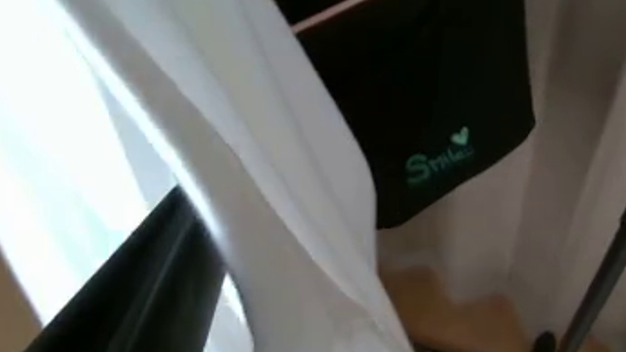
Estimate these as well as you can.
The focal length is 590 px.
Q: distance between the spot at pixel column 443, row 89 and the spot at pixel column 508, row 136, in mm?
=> It comes to 130 mm.
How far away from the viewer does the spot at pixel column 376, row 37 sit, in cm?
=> Somewhere near 53.7 cm.
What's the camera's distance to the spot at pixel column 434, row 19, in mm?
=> Roughly 551 mm from the viewpoint.
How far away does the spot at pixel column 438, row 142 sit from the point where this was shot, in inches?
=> Around 26.0 in.
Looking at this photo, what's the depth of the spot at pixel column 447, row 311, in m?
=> Its depth is about 1.270 m.
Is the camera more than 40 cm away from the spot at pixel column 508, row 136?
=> Yes.
